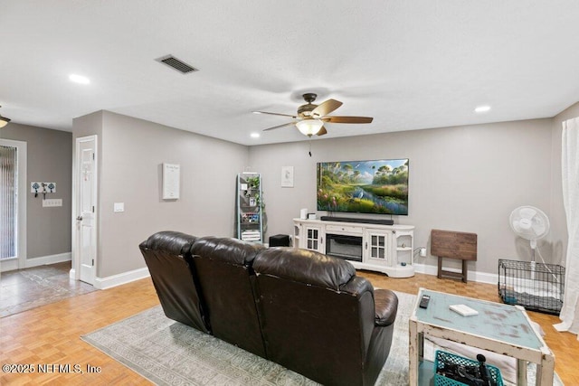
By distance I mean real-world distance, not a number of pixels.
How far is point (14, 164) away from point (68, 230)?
1.48m

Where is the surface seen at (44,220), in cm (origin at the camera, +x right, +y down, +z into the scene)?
(-465, 52, 508)

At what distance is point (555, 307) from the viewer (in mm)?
3248

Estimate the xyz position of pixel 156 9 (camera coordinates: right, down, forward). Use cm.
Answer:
(-83, -115, 167)

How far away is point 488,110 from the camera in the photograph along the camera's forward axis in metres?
3.60

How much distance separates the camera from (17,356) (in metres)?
2.29

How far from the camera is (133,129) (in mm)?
4184

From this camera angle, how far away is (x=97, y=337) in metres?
2.56

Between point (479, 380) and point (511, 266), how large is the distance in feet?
10.9

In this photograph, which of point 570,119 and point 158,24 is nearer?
point 158,24

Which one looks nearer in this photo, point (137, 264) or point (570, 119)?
point (570, 119)

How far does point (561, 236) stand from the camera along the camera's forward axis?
3.60 meters

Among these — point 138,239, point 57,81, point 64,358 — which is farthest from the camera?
point 138,239

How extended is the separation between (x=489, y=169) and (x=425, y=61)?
293 cm

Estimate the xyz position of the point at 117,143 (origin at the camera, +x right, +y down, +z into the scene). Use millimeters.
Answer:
(-2560, -739, 3973)

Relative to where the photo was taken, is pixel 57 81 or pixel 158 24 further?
pixel 57 81

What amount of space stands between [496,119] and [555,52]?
2.21 m

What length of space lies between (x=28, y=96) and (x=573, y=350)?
6.41 metres

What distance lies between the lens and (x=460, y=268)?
176 inches

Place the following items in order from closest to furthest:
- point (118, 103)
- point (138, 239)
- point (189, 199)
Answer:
1. point (118, 103)
2. point (138, 239)
3. point (189, 199)

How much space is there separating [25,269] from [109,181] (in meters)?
2.67

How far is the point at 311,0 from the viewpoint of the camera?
158cm

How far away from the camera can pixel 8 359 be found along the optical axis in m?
2.25
